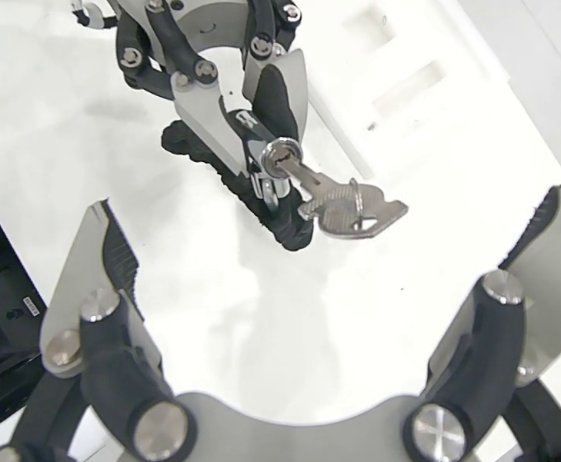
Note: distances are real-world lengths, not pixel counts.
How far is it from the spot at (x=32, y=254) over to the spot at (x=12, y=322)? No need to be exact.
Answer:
42 centimeters
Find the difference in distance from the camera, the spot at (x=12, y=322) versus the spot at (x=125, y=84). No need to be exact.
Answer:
33 centimeters
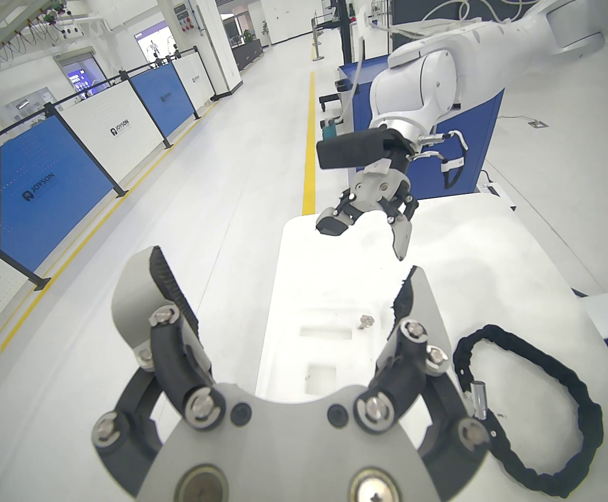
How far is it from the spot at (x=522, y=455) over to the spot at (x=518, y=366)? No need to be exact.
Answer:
13 centimeters
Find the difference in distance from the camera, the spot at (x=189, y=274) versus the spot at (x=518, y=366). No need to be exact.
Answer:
125 centimeters
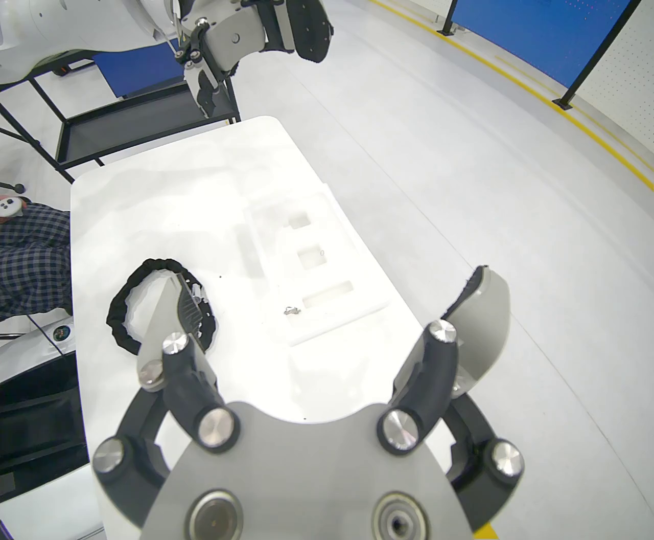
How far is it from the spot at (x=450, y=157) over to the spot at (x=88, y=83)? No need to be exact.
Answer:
304 centimeters
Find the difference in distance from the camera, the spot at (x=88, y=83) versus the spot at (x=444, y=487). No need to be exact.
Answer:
190 centimeters
